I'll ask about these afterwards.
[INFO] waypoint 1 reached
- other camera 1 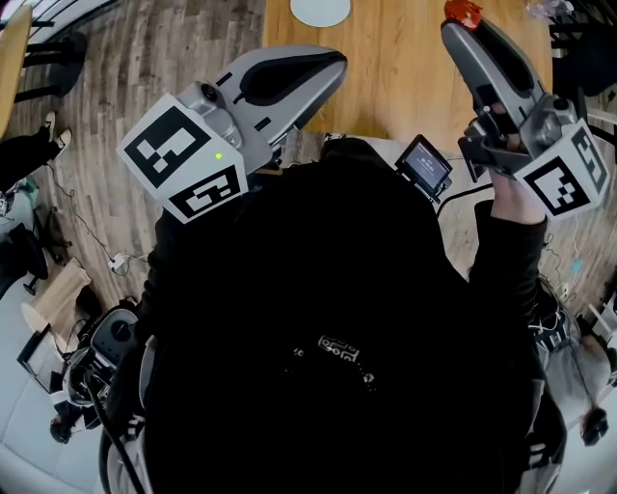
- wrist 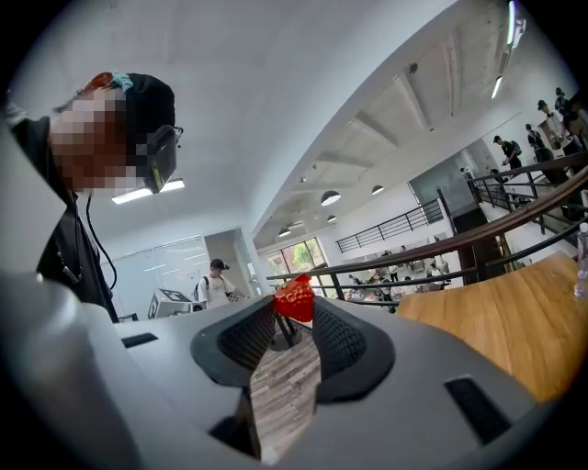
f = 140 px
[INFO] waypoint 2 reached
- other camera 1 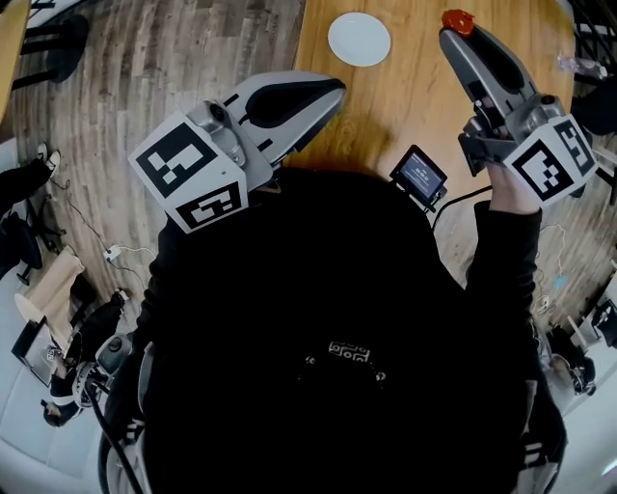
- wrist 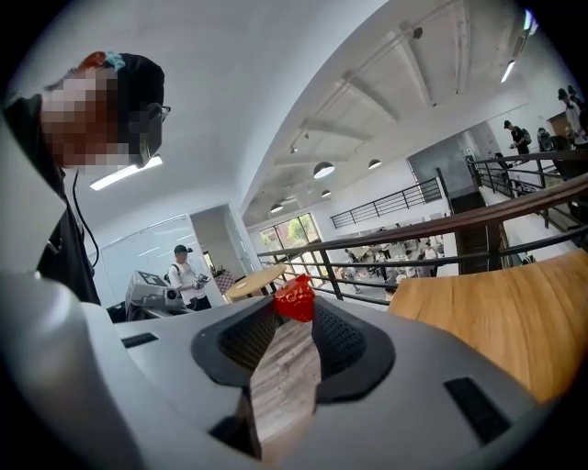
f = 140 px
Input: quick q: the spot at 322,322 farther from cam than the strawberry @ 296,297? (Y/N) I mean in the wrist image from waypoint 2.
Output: N.
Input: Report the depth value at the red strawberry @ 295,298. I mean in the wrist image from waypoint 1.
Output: About 4.2in.
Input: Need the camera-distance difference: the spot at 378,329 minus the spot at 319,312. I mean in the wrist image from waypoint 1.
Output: About -1.5in.
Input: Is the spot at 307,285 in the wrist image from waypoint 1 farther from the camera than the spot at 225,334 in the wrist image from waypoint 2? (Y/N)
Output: Y.
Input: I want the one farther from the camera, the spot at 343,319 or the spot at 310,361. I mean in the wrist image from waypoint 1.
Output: The spot at 310,361.
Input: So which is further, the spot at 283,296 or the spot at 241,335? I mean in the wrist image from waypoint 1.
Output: The spot at 283,296.
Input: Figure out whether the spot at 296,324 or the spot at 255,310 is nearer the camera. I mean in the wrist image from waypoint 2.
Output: The spot at 255,310.
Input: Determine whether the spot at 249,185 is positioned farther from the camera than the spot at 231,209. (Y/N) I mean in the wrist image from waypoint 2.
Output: N.
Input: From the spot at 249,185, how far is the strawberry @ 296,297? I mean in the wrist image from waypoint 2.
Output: About 58.7in.
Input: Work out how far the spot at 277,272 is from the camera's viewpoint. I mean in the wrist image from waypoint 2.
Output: About 53.7in.
